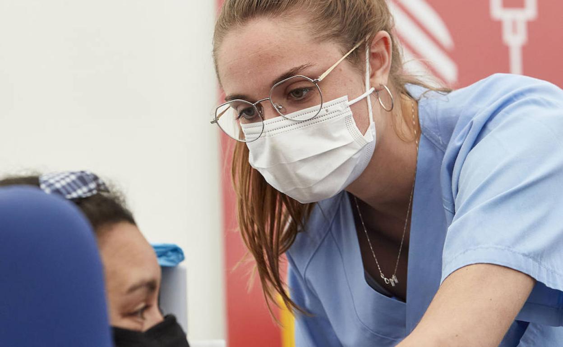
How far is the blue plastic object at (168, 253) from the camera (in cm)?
280.4
